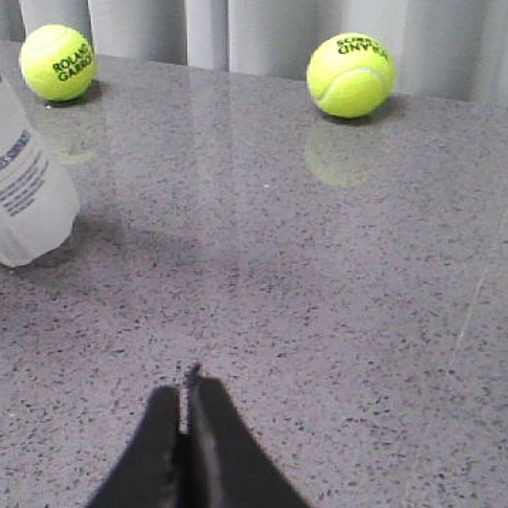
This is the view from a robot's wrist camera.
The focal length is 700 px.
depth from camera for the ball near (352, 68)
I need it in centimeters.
55.1
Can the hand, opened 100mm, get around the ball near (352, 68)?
yes
